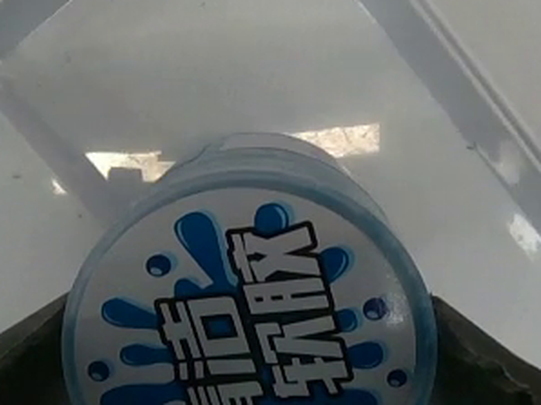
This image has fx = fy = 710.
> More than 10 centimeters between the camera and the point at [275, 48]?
yes
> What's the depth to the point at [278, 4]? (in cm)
It's 22.1 centimeters away.
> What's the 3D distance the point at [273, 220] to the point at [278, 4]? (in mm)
About 124 millimeters apart.
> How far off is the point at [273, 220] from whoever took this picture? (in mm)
Depth: 115 millimeters.
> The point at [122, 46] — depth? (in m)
It's 0.218 meters away.
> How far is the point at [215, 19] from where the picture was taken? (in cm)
22.0 centimeters from the camera.
